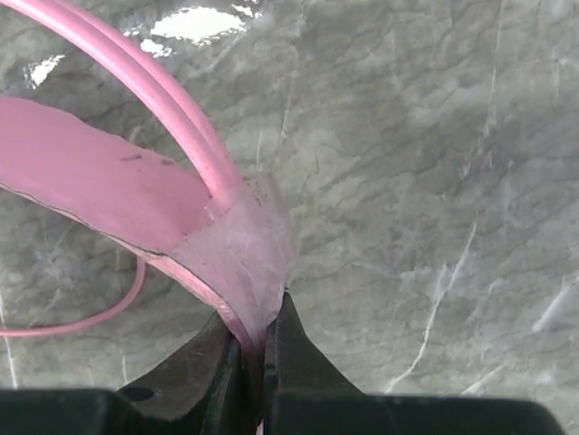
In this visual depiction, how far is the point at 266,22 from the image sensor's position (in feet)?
0.643

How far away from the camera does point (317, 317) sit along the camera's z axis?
239 mm

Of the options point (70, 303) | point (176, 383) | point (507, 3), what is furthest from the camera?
point (70, 303)

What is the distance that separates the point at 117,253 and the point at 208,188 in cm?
14.6

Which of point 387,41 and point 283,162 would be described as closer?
point 387,41

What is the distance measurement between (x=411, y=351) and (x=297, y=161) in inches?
4.15

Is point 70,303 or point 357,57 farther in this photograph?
point 70,303

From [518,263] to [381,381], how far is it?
0.087m

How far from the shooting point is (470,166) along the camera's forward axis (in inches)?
7.91

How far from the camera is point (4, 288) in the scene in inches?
10.67

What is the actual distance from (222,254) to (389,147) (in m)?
0.110

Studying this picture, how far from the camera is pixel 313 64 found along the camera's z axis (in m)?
0.198

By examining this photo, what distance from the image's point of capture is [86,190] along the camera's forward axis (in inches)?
4.48

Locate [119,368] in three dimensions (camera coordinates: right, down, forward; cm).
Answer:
(-9.6, 8.5, 27.5)

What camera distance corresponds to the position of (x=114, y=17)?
20.6cm

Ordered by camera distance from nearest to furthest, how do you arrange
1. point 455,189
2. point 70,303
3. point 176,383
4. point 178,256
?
1. point 176,383
2. point 178,256
3. point 455,189
4. point 70,303

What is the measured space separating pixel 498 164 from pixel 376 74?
0.059 metres

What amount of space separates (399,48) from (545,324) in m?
0.134

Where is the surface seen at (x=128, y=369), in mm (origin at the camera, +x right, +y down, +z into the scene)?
(-91, 86, 275)

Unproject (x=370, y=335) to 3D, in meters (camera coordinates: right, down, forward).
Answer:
(0.038, 0.056, 0.237)

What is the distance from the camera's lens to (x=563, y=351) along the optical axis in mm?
221

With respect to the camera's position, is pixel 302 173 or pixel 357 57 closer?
pixel 357 57

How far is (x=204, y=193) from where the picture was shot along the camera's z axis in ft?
0.410
